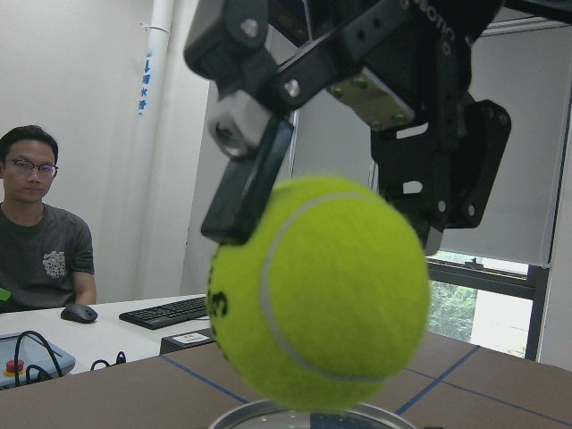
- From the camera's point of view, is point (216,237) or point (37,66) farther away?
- That's point (37,66).
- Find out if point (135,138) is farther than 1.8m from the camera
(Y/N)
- Y
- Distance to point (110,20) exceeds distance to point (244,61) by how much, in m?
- Estimated 2.44m.
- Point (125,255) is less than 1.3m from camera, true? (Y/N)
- N
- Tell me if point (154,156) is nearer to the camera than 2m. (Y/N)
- N
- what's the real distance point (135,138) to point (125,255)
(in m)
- Close to 0.73m.
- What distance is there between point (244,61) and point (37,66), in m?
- About 2.67m.
